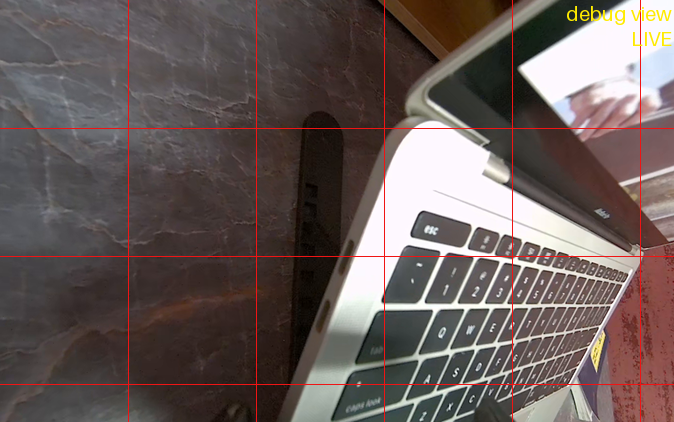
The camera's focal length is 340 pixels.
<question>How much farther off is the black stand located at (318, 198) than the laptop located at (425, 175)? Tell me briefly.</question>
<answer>By about 12.2 cm.</answer>
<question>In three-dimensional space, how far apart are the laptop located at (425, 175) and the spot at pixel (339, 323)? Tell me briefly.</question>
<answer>~3.9 cm</answer>
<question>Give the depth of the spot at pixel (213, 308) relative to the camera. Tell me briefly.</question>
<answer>Close to 15.9 cm.</answer>
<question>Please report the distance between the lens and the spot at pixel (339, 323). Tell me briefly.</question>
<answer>8.2 cm, roughly.</answer>
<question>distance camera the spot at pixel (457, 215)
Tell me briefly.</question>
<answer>About 9.2 cm.</answer>
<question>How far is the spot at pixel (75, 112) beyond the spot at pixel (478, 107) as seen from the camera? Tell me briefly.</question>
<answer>6.4 cm more distance.</answer>
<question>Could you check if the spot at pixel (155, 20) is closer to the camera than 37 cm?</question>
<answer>yes</answer>
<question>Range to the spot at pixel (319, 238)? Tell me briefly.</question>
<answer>Around 19.7 cm.</answer>
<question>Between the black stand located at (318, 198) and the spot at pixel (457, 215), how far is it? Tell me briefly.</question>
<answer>Just about 11.8 cm.</answer>
